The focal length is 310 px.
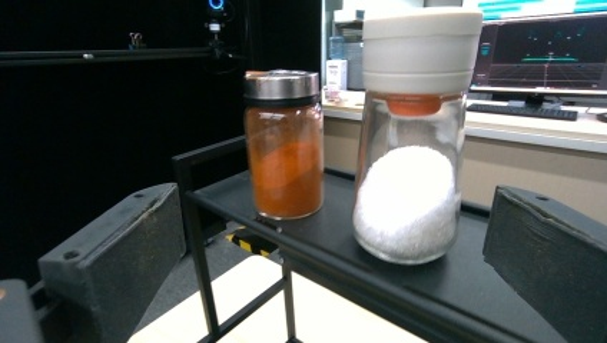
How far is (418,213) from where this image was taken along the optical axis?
0.175m

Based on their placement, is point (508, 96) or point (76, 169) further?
point (508, 96)

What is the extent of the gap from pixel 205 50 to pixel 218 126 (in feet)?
1.227

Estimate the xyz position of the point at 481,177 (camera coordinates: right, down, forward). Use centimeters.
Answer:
(84.0, 2.9, 145.9)

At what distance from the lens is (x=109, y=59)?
3.499 feet

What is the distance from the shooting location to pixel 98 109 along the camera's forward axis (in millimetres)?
1120

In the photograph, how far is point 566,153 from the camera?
1.224 meters

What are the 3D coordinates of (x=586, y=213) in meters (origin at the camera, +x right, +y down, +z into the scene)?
(1.131, 0.168, 1.236)

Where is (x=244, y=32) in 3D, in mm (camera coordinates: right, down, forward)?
(-245, -581, 1289)

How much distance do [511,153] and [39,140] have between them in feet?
5.927

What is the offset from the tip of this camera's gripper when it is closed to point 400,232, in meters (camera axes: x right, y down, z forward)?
(0.047, 0.028, 0.067)

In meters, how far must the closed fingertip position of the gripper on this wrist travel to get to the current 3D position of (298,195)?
0.121

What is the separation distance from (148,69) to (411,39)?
129.6 centimetres

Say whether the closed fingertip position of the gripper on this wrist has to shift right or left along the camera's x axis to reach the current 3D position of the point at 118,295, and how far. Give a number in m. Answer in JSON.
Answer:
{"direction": "left", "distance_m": 0.048}

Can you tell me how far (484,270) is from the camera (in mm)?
187

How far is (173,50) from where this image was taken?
48.79 inches

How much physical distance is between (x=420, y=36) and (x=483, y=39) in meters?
1.903

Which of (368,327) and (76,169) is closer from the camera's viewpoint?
(368,327)

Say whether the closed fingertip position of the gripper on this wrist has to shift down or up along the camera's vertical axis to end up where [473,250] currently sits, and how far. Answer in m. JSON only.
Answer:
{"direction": "down", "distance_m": 0.045}

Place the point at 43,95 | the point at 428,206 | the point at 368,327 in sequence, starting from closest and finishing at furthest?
the point at 428,206, the point at 368,327, the point at 43,95

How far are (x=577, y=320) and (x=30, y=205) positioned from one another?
4.561ft

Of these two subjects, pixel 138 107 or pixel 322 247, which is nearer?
pixel 322 247

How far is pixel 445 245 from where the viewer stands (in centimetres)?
18.7

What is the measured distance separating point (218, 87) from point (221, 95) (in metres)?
0.037

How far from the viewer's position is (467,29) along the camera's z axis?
0.156 meters

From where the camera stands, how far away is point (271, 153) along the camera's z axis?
0.221 meters

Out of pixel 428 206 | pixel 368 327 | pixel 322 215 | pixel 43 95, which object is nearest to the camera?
pixel 428 206
